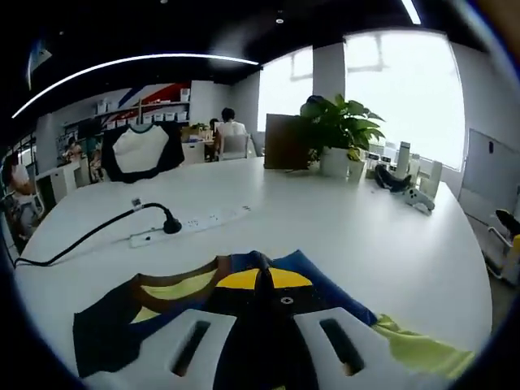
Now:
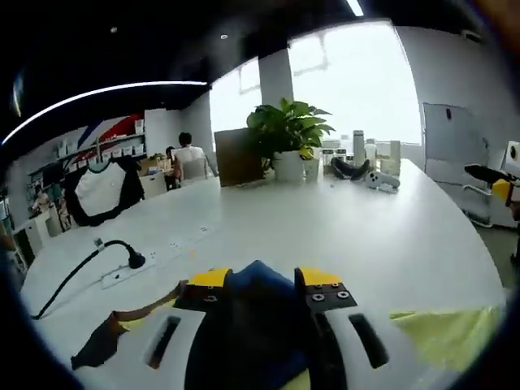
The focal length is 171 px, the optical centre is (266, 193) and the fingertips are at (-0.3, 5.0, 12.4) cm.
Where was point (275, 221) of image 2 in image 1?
[316, 215]
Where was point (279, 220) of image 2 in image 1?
[321, 215]
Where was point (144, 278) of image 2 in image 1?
[177, 244]
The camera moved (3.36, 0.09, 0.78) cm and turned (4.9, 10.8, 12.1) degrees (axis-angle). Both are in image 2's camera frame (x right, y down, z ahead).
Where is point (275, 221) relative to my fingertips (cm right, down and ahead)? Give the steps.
Same point in image 1: (316, 215)
Lens distortion: too large to triangulate
Depth by eye ≈ 37.2 cm
Right of the camera = (x − centre x) × depth ÷ focal length = (275 − 266) × 37.2 ÷ 171 = 2.0 cm
Down from the camera = (y − centre y) × depth ÷ focal length = (221 − 193) × 37.2 ÷ 171 = 6.1 cm
From the fingertips = (right, down, depth) − fingertips = (2.0, 6.1, 37.2) − (-0.3, 5.0, 12.4) = (2.3, 1.1, 24.8) cm
Is that point where the fingertips would close? no
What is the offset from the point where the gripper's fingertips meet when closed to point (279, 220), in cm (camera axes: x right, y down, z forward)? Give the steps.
Same point in image 1: (321, 215)
Lens distortion: too large to triangulate
Depth by eye ≈ 37.3 cm
Right of the camera ≈ 3.0 cm
Down from the camera ≈ 6.1 cm
From the fingertips = (right, down, depth) − fingertips = (3.0, 6.1, 37.3) − (-0.3, 5.0, 12.4) = (3.3, 1.1, 24.9) cm
Is that point where the fingertips would close? no
